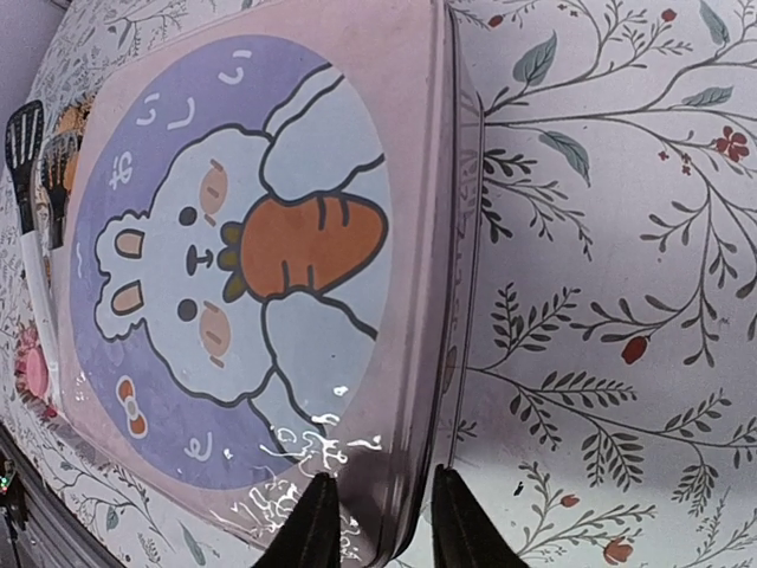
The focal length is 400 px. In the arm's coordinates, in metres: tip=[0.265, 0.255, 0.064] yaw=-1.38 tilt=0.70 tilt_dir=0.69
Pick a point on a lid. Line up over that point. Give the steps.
Lid: at (251, 283)
Where the gripper would land: (385, 487)
Gap right in the picture ≈ -0.037 m
Gap up in the picture ≈ 0.055 m
Picture right, in the arm's axes = (cos(yaw), sin(yaw)) = (cos(-1.38), sin(-1.38)) = (0.190, -0.982)
Picture up, in the arm's axes = (-sin(yaw), cos(yaw)) = (0.982, 0.190)
Move = gap right · picture right + gap up · picture up = -0.037 · (0.190, -0.982) + 0.055 · (0.982, 0.190) = (0.047, 0.047) m
Goal = tip + move = (0.265, 0.255) + (0.047, 0.047) = (0.312, 0.302) m
Distance to move = √(0.047² + 0.047²) = 0.066 m
Lined up before moving (within 0.02 m)? 0.066 ≥ 0.02, so no
